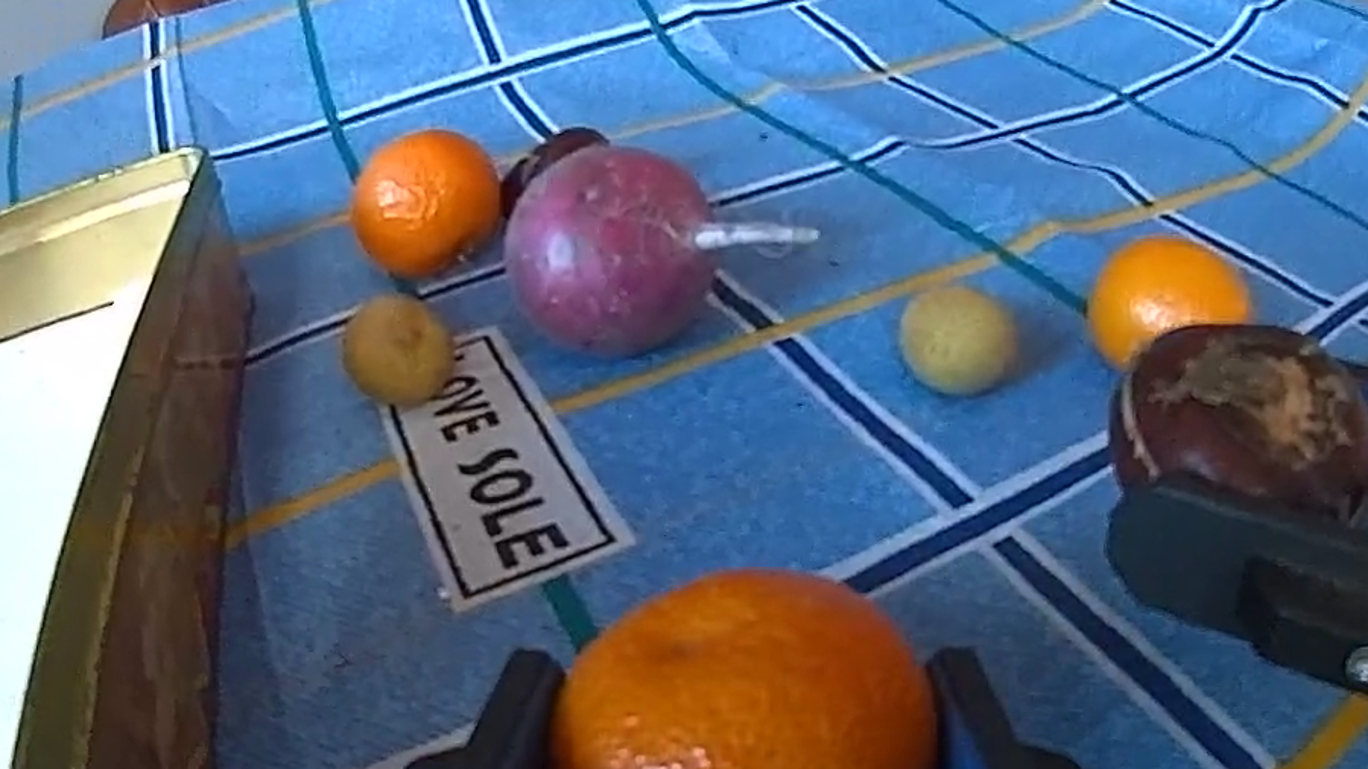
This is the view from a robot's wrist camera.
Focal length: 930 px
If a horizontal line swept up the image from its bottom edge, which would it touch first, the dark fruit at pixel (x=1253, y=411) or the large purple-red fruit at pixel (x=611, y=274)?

The dark fruit.

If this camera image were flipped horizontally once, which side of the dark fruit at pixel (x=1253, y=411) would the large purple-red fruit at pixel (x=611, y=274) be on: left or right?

Right.

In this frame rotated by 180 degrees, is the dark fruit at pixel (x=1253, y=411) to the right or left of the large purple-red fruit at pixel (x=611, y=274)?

Left.

